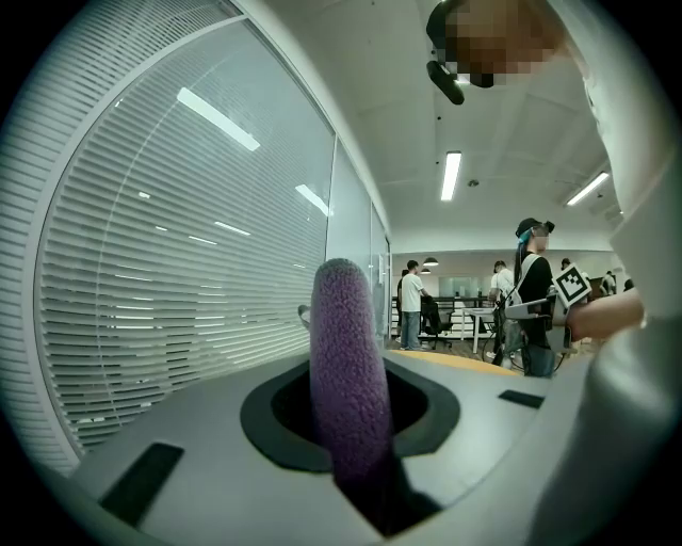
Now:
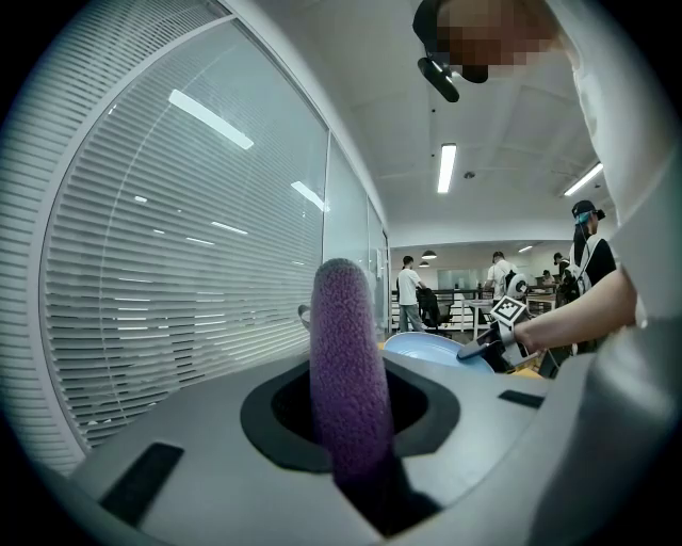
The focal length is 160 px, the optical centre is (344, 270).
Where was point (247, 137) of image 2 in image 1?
[254, 138]
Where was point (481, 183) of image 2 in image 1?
[485, 192]
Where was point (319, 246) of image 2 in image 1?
[322, 251]
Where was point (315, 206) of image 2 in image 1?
[320, 210]
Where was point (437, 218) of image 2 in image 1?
[440, 225]
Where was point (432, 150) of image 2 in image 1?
[436, 158]
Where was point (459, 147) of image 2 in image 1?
[464, 155]
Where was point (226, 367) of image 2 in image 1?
[224, 370]
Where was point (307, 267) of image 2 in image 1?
[309, 270]
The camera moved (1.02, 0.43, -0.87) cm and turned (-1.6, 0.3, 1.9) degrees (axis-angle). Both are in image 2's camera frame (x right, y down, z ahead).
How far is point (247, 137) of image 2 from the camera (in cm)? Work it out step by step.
In image 1: (254, 138)
Lens distortion: too large to triangulate
Depth: about 48.9 cm
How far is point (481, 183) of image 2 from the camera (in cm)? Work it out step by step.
In image 1: (485, 192)
Lens distortion: too large to triangulate
Depth: about 303.8 cm
